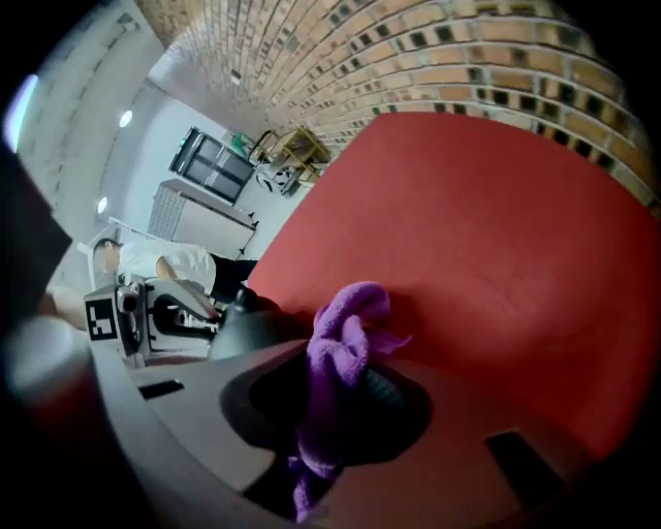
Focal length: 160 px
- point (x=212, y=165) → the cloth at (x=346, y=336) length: 606 cm
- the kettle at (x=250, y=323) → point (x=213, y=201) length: 318 cm
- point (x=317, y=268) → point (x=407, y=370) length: 23 cm
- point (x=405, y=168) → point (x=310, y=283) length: 25 cm
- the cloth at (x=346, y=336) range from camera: 9 cm
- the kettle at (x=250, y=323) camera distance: 14 cm
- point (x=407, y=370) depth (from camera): 6 cm
